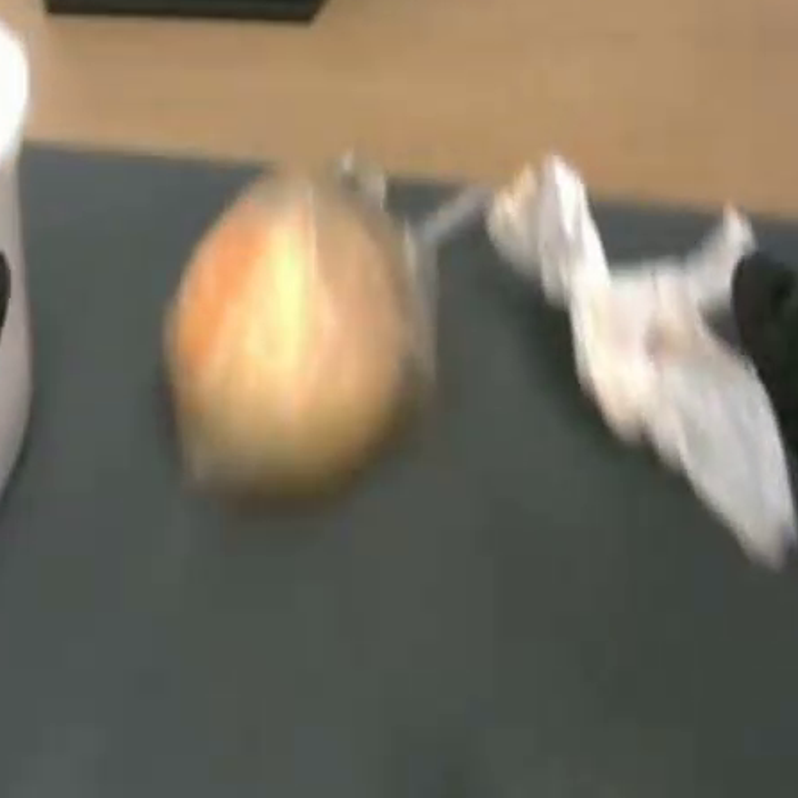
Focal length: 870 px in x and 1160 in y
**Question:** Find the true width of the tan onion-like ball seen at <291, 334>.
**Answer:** About 3.0 inches.

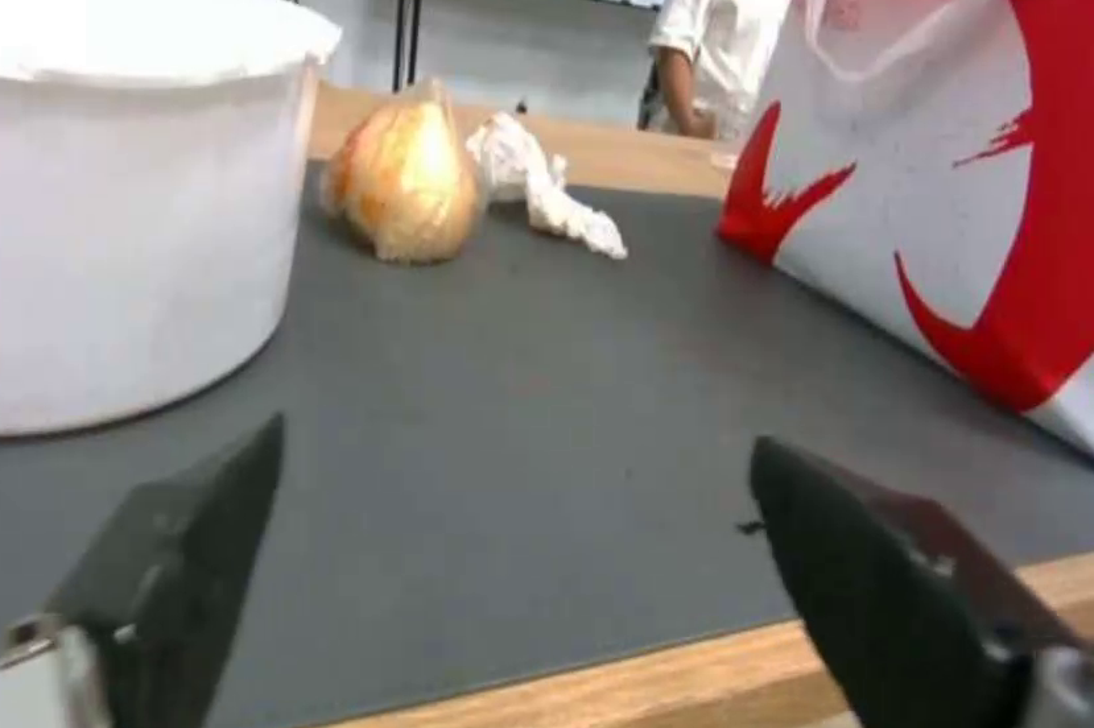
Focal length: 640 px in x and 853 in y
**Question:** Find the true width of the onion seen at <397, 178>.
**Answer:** About 2.9 inches.

